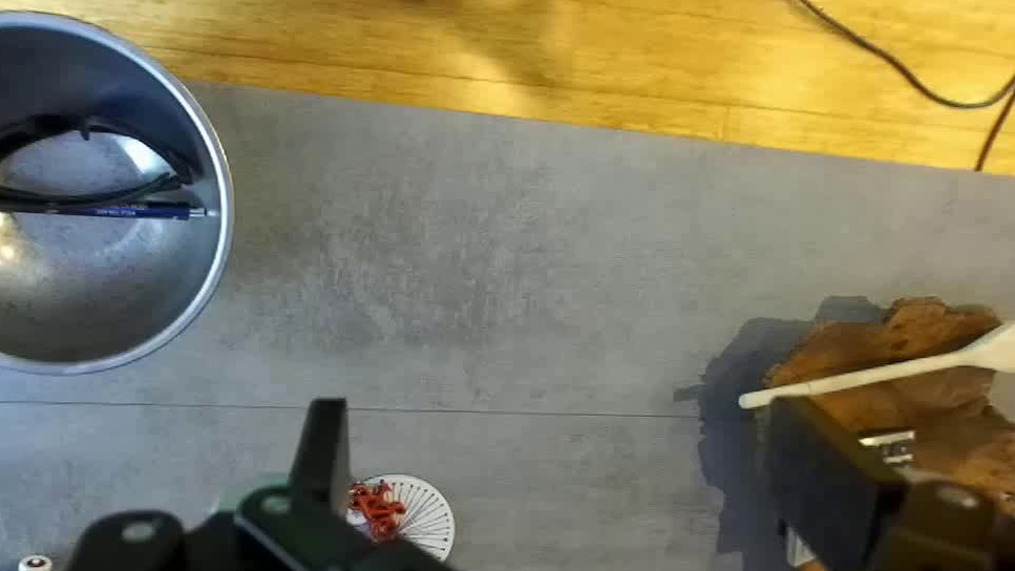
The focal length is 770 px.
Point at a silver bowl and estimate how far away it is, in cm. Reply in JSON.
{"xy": [68, 316], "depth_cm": 49.4}
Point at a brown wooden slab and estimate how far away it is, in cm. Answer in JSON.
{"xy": [971, 426], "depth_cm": 68.4}
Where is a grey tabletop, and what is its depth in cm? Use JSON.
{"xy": [510, 215], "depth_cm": 56.3}
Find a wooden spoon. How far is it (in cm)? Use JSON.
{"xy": [939, 365], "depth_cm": 61.2}
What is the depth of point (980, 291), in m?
0.662
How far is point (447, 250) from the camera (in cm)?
56.1
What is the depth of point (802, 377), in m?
0.612
